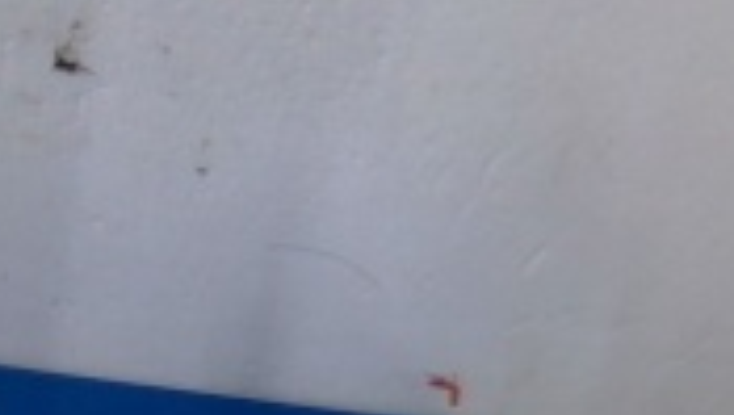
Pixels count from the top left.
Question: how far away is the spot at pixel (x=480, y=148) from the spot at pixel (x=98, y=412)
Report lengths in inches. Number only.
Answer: 4.8

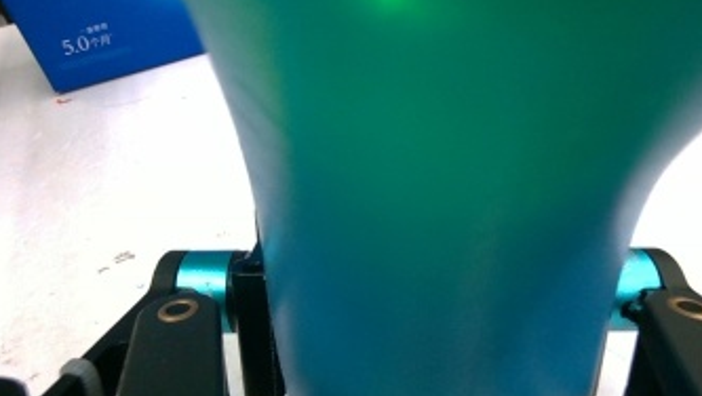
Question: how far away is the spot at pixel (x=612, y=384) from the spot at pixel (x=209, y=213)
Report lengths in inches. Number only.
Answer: 7.0

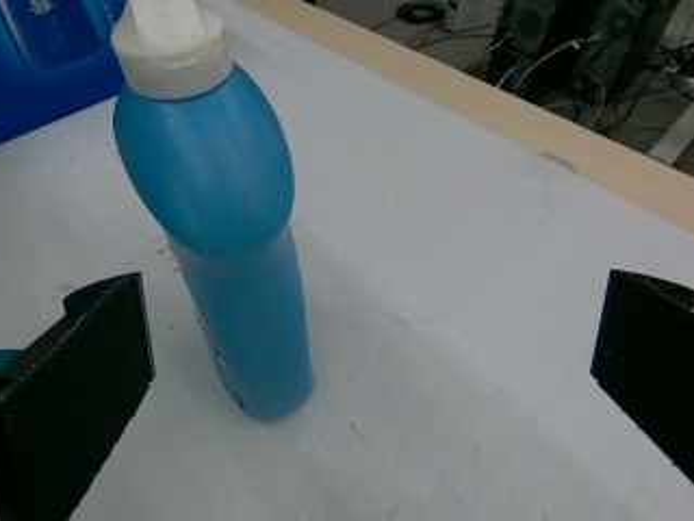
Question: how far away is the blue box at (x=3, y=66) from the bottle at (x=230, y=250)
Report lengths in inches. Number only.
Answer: 14.6

